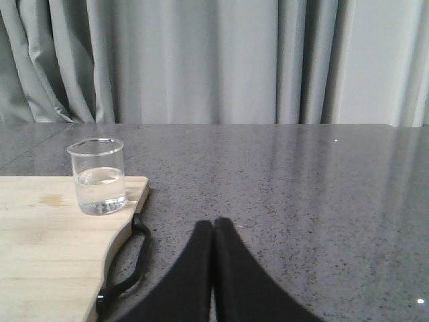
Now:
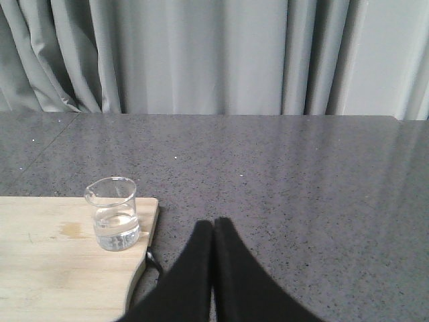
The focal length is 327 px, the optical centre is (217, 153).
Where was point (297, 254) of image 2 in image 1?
[299, 223]
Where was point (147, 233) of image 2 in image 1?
[135, 202]
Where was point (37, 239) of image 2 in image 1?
[13, 206]
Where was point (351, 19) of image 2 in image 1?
[339, 29]
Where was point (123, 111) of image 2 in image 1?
[116, 122]
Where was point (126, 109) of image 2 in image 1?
[120, 120]
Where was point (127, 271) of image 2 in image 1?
[109, 230]
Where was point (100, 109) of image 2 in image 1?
[93, 119]
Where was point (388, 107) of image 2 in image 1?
[382, 116]
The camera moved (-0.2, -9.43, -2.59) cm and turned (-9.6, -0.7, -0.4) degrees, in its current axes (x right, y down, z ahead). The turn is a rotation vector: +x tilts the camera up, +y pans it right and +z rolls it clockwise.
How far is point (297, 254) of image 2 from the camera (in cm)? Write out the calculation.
Match in image 1: (299, 223)
Lens distortion: small
Corrected for the turn = (299, 223) rotated by (9.6, 0.7, 0.4) degrees = (301, 168)
Shift in y = 168 - 254 = -86 px
Pixels from centre = 168 - 153 = 15 px
Depth = (focal length * move down - pixels from centre * move ahead) / shift = (327 * (-9.43) - 15 * (-2.59)) / (-86) = (-3083.61 - (-38.85)) / (-86) = -3044.76 / (-86) = 35.4 cm
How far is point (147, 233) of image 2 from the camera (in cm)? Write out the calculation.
Match in image 1: (135, 202)
Lens distortion: small
Corrected for the turn = (135, 202) rotated by (9.6, 0.7, 0.4) degrees = (140, 146)
Shift in y = 146 - 233 = -87 px
Pixels from centre = 146 - 153 = -7 px
Depth = (focal length * move down - pixels from centre * move ahead) / shift = (327 * (-9.43) - (-7) * (-2.59)) / (-87) = (-3083.61 - 18.13) / (-87) = -3101.74 / (-87) = 35.7 cm
